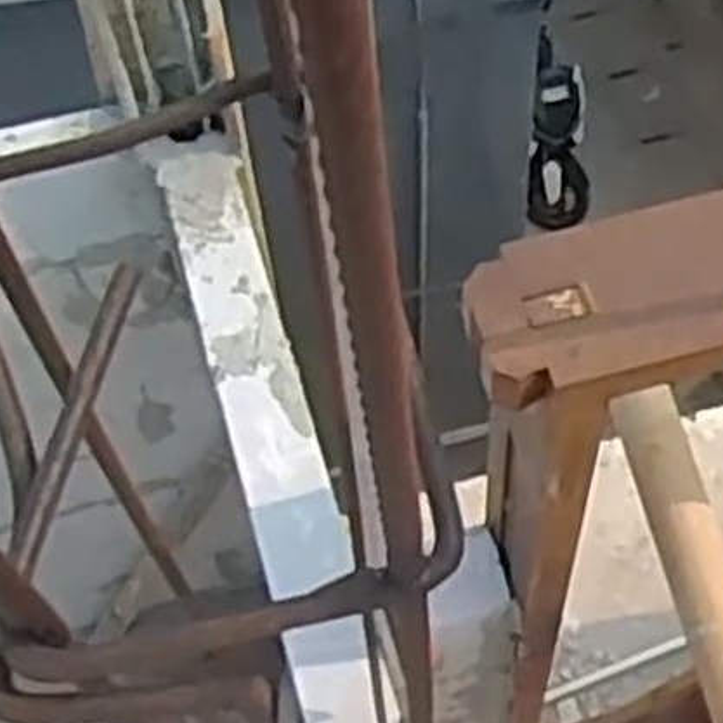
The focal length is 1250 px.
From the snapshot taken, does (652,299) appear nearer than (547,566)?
Yes

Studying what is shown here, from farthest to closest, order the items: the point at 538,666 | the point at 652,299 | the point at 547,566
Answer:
1. the point at 538,666
2. the point at 547,566
3. the point at 652,299

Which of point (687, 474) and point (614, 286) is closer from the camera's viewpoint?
point (614, 286)

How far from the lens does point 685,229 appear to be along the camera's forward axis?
0.981m

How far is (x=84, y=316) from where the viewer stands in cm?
192.4

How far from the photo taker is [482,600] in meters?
1.359

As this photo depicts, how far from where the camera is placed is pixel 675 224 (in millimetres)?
984

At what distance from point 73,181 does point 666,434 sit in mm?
907

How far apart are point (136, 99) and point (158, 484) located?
36.97 inches

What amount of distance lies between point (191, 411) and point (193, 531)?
0.436 meters

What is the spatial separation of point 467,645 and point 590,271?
59.9 cm

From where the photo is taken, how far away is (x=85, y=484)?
2.295 meters

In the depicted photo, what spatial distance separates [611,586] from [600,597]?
0.122ft

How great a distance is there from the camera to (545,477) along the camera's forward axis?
1.055m

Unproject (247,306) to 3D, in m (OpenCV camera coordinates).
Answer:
(-0.139, -0.069, 1.549)

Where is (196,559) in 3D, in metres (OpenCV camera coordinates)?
(-0.335, 0.404, 2.630)

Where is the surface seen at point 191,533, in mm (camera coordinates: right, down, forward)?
(-340, 345, 2587)

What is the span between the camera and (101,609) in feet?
8.397

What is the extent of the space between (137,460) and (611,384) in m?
1.472

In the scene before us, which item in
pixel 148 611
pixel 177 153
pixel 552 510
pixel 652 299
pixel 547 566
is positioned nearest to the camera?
pixel 652 299

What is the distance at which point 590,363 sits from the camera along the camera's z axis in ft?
3.052

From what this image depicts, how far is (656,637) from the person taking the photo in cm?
277.0

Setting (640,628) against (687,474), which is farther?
(640,628)
